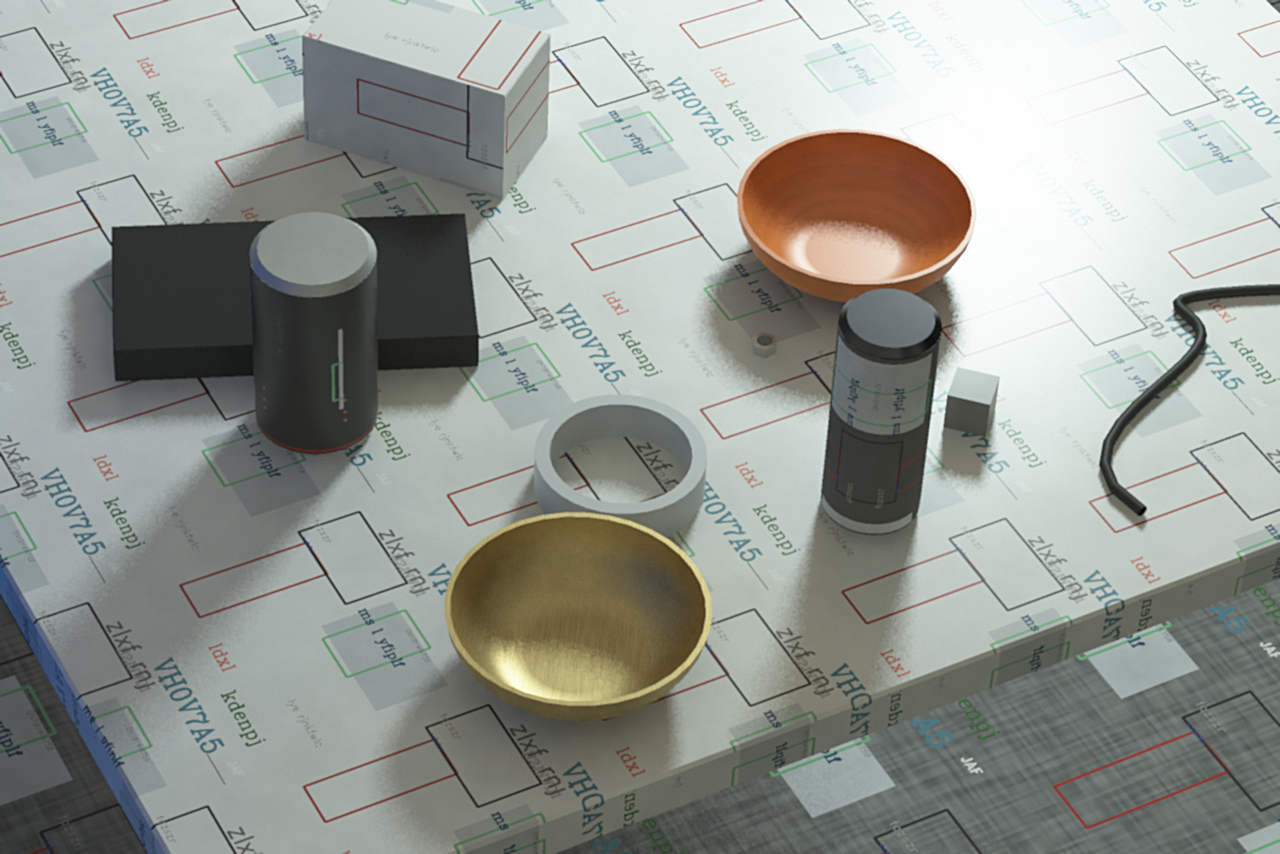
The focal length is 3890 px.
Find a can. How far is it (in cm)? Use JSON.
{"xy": [880, 411], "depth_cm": 199.4}
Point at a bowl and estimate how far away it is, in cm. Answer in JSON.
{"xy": [577, 615], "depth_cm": 200.3}
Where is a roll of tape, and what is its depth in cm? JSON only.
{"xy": [630, 424], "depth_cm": 210.0}
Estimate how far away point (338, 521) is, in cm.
205.1
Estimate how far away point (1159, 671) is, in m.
3.169
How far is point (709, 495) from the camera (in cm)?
207.7
